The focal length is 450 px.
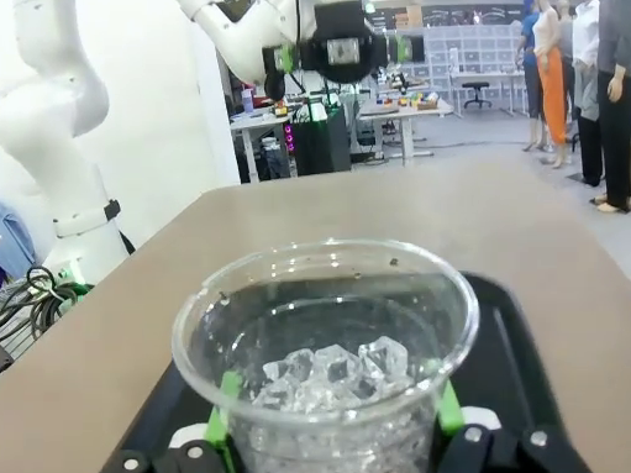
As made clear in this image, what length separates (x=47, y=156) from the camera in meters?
0.604

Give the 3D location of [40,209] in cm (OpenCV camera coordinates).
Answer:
(-141.0, -14.7, 201.5)

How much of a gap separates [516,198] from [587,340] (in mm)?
297

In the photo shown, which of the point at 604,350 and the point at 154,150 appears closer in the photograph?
the point at 604,350

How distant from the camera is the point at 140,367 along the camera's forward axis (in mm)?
333

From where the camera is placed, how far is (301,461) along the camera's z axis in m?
0.095

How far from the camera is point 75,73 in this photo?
0.644 metres

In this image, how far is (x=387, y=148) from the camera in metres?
4.386

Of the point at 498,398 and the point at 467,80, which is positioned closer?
the point at 498,398

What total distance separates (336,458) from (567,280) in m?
0.323

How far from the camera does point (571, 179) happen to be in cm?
327.8

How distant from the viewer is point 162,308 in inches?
16.71

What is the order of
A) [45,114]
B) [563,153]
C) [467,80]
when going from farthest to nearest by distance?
[467,80]
[563,153]
[45,114]

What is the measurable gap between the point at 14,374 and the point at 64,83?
49.5 cm

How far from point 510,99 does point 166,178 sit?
4821 millimetres

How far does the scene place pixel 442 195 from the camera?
58.6cm

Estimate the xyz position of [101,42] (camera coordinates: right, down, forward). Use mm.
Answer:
(-874, -811, 1603)

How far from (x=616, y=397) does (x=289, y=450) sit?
0.739 feet

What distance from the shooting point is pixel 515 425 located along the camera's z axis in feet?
0.710

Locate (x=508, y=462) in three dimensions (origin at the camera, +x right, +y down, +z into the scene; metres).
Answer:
(0.046, 0.053, 0.091)

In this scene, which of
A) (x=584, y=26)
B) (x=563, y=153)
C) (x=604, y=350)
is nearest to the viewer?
(x=604, y=350)

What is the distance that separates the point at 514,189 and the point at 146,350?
48.6cm
